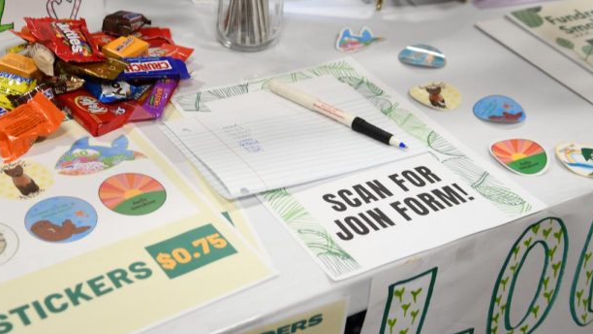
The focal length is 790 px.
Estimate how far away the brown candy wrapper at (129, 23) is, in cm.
107.2
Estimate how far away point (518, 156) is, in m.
0.895
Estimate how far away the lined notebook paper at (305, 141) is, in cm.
90.1
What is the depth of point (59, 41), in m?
0.963
